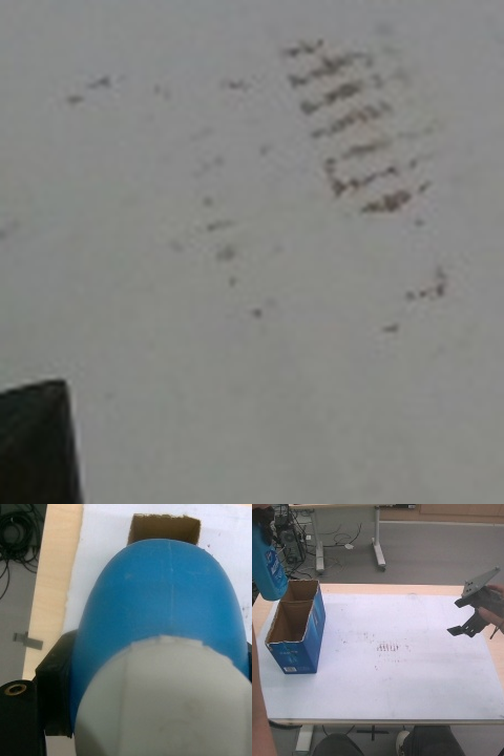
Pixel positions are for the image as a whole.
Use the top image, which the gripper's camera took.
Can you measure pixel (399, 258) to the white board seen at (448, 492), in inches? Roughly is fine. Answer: About 3 inches.
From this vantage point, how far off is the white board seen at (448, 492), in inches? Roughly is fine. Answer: About 11 inches.
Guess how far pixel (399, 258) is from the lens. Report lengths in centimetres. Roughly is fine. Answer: About 31 centimetres.
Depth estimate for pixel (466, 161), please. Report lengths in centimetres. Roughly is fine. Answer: About 32 centimetres.
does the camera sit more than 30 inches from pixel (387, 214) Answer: No.
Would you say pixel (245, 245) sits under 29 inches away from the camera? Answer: Yes.
